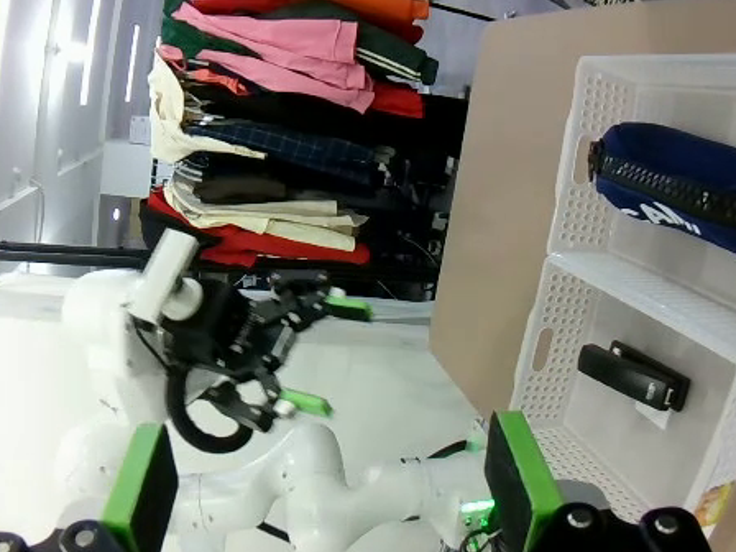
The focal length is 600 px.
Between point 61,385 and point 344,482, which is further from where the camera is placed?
point 61,385

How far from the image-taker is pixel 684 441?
1.599 feet

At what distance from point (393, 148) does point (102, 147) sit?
14.195ft

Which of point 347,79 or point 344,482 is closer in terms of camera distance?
point 344,482

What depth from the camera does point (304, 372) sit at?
2064 millimetres

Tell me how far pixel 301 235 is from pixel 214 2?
0.85m

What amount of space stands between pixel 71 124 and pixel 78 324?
4.51 meters

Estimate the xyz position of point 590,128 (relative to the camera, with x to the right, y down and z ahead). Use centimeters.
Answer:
(23.7, -15.3, 58.6)

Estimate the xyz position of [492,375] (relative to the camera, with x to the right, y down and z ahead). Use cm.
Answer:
(18.5, 14.7, 86.4)

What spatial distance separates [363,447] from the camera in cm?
220.9

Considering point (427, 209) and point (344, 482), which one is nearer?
point (344, 482)

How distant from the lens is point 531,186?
2.601 feet

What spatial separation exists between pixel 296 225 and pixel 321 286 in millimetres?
1554

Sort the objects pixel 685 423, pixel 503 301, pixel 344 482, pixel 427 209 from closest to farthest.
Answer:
1. pixel 685 423
2. pixel 503 301
3. pixel 344 482
4. pixel 427 209

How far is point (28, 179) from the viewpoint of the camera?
3.56 metres

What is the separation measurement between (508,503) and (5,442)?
7.219ft

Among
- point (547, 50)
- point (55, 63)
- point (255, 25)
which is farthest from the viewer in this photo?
point (55, 63)

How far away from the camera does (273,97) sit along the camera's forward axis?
6.062 feet

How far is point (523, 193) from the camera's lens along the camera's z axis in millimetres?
815

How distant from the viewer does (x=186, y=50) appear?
71.25 inches

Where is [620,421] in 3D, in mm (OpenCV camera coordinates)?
(268, 154, 581)

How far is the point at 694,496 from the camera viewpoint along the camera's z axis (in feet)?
1.26

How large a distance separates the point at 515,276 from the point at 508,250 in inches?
1.77
